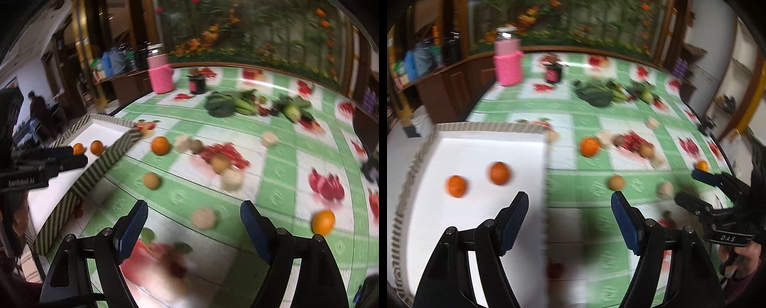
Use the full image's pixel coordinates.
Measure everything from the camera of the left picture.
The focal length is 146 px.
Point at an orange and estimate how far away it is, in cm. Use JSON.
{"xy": [161, 145], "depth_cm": 23.6}
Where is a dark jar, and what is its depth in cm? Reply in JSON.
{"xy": [197, 83], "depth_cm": 40.8}
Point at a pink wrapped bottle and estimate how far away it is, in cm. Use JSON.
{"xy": [161, 76], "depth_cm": 42.7}
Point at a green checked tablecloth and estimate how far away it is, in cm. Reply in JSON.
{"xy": [279, 171], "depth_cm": 19.9}
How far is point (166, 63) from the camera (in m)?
0.41
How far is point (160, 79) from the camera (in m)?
0.44
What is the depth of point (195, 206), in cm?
17.8
